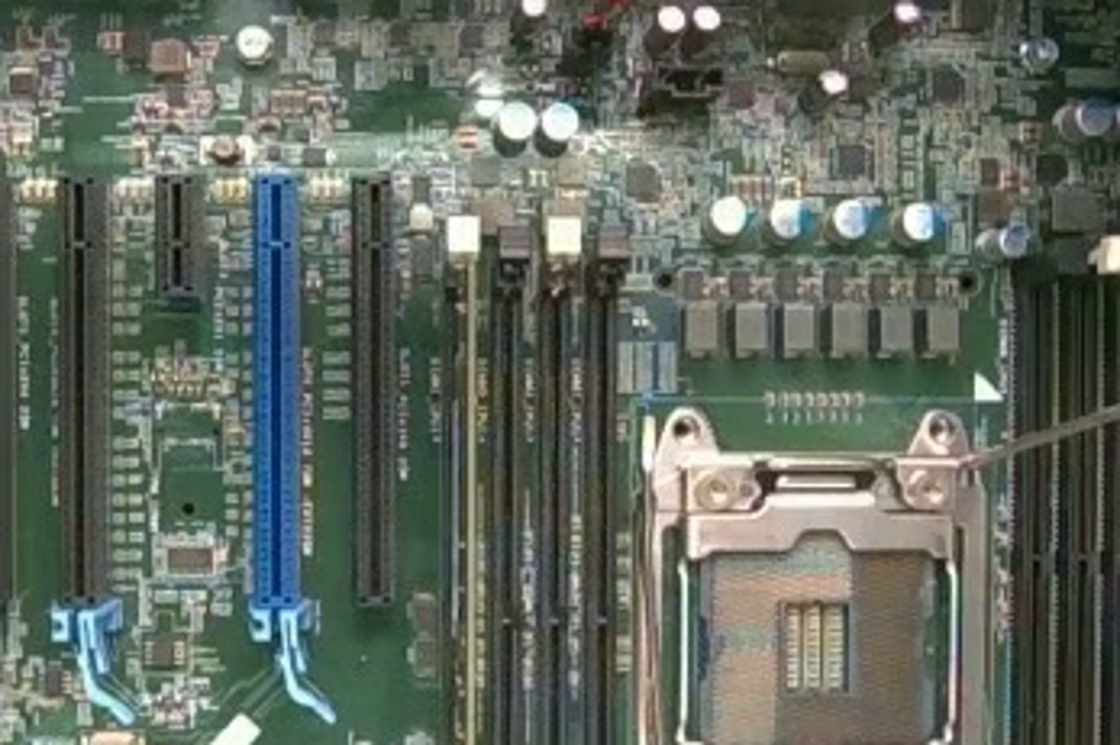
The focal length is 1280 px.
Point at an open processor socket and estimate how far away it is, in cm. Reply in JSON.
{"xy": [818, 627], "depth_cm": 27.4}
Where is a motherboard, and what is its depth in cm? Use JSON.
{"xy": [201, 614], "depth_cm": 27.3}
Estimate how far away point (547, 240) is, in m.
0.256
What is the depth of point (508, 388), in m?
0.272
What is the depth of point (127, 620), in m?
0.273
